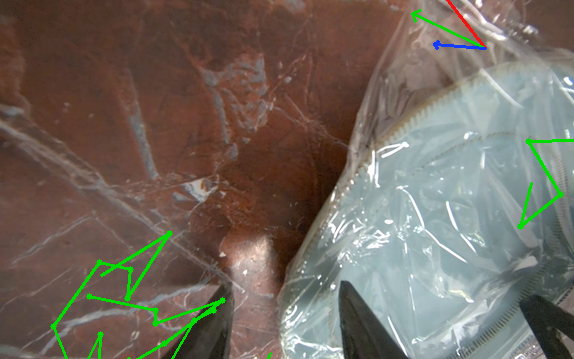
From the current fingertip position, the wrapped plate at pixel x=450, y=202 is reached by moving 8.8 cm right, 2.9 cm up and 2.8 cm forward.
